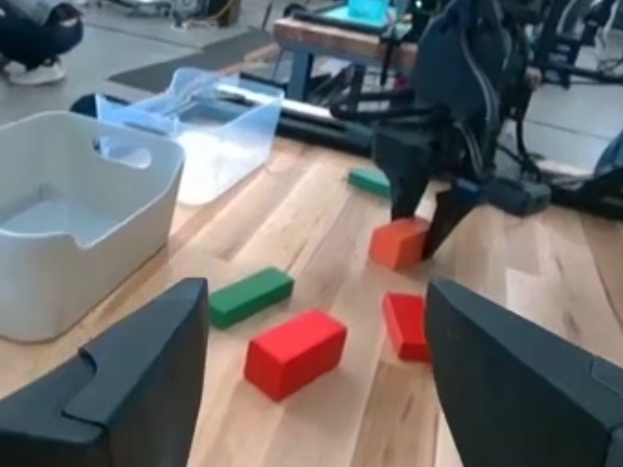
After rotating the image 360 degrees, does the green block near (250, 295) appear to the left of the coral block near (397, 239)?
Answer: Yes.
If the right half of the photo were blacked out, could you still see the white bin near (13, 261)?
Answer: Yes.
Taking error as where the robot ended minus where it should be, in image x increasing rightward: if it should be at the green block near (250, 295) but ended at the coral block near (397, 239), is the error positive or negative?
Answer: Positive.
